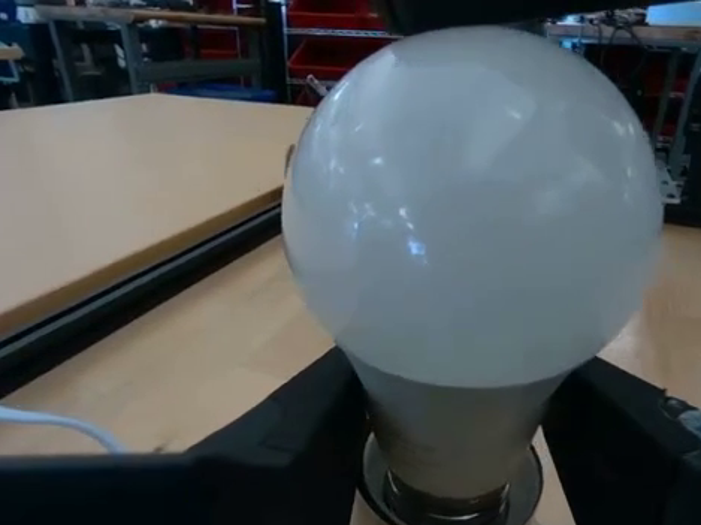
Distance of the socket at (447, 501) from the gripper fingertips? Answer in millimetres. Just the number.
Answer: 30
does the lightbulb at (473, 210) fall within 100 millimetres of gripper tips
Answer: yes
